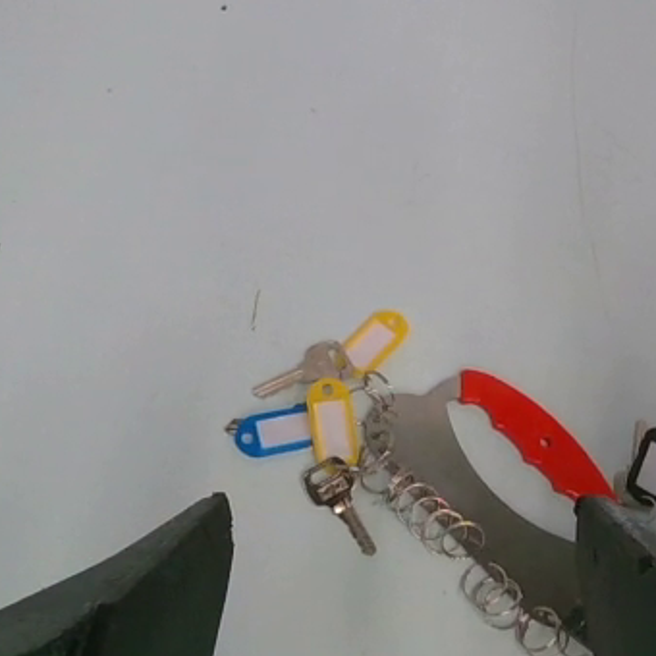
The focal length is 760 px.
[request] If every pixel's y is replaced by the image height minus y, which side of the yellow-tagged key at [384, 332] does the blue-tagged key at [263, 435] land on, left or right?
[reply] left
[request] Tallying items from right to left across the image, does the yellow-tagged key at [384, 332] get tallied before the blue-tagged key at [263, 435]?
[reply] yes
